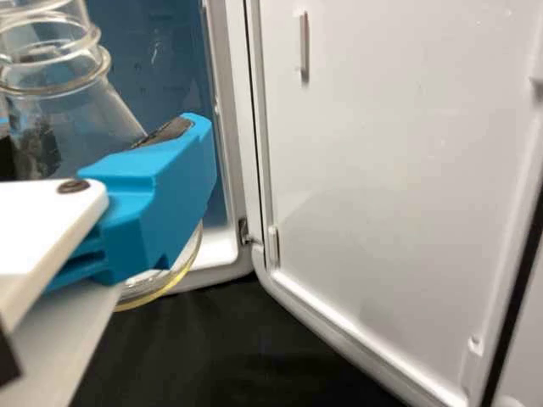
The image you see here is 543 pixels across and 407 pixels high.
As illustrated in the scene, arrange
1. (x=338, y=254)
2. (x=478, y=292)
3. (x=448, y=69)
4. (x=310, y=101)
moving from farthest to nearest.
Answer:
(x=338, y=254)
(x=310, y=101)
(x=478, y=292)
(x=448, y=69)

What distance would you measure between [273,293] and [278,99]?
7.60 inches

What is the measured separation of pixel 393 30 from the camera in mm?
187

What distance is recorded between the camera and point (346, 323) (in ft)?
0.964

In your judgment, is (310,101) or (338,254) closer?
(310,101)

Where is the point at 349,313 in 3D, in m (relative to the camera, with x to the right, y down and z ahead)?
(0.063, 0.085, 0.289)

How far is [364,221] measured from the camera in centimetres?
24.4

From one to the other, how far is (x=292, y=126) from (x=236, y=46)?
0.273 ft

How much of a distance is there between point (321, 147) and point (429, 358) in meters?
0.153

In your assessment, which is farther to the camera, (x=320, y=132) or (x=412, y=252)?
(x=320, y=132)

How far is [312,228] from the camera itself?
0.293 meters

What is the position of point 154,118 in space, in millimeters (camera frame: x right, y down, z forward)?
(-161, -122, 528)

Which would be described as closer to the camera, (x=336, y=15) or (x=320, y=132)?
(x=336, y=15)

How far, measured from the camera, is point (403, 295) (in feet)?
0.778

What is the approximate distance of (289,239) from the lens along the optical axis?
0.326 metres

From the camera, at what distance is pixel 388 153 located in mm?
212

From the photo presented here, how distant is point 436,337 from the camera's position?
0.226 m

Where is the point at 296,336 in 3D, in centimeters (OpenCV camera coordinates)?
(2.6, 12.0, 33.5)

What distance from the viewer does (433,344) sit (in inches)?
9.06

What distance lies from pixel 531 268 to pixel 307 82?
164 mm

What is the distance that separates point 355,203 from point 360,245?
0.031 meters

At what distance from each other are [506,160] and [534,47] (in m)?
0.046

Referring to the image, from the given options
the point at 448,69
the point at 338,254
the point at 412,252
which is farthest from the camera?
the point at 338,254
